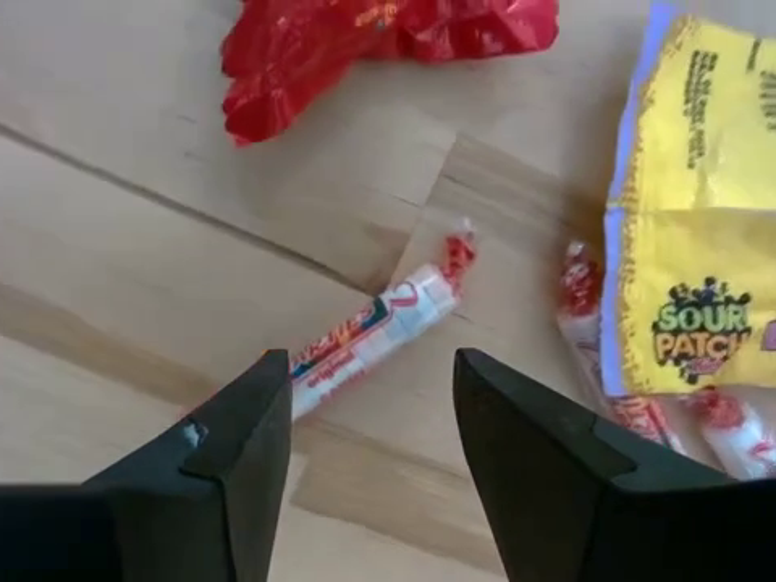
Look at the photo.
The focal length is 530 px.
Input: To lose sight of the yellow packet at (736, 210) as quickly as possible by panning, which way should the camera go, left or right?
Output: left
Input: A person stands opposite the camera, facing it. Is 'reach left from the yellow packet at (736, 210)' the right advice for getting the red packet at (372, 39)?
Output: no
Input: With pixel rows counted downward from the top edge, which has the larger row number, the red packet at (372, 39) or the yellow packet at (736, 210)?
Output: the yellow packet
